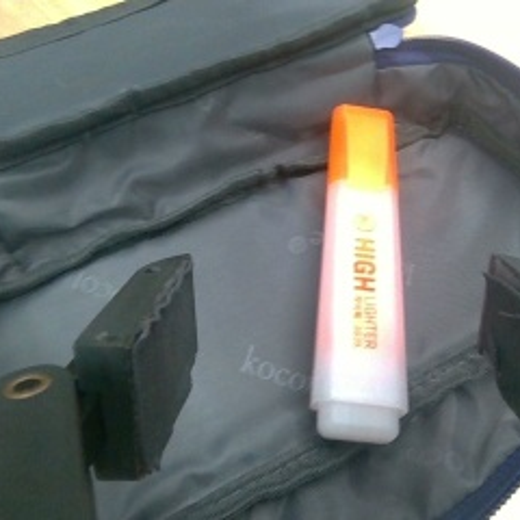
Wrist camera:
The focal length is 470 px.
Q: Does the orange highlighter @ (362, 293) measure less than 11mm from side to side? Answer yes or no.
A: No.
